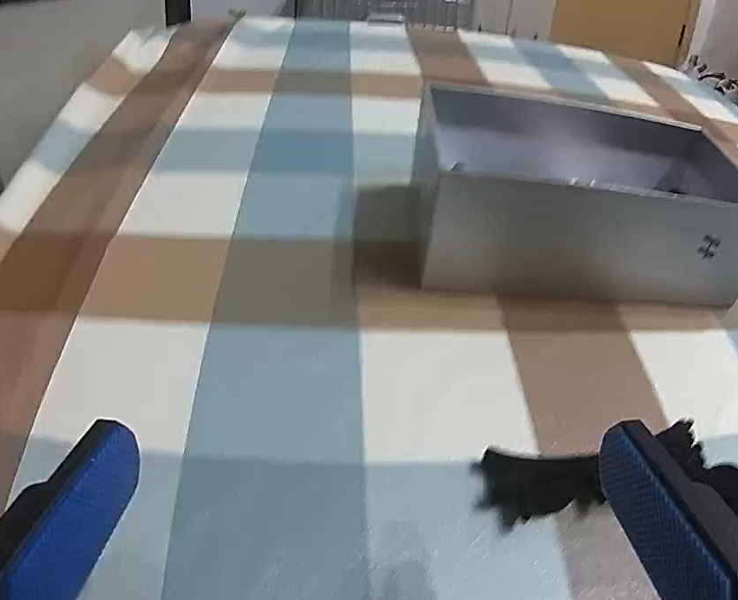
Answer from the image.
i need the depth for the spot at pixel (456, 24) 1353 mm
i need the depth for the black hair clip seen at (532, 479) 177 mm
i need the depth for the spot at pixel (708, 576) 63 mm
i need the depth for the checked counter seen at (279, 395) 203 mm
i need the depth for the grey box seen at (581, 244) 231 mm
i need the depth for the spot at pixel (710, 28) 1938 mm
